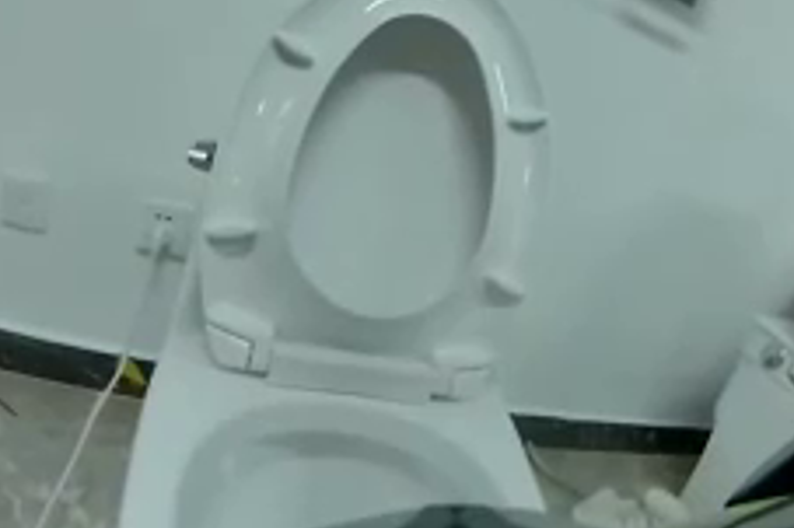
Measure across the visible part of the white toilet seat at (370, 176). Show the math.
True size ≈ 33.3 cm
Endpoints: (220, 153), (538, 203)
Size in the image = √((538 - 220)² + (203 - 153)²) = 322 px
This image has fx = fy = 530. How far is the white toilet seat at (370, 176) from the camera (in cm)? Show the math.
Distance = focal length × true size / size in the image = 530 × 33.3 / 322 = 54.8 cm
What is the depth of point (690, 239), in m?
1.110
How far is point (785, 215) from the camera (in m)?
1.162
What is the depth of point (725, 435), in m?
1.004
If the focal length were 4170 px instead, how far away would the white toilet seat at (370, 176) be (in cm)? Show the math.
Distance = focal length × true size / size in the image = 4170 × 33.3 / 322 = 431.2 cm
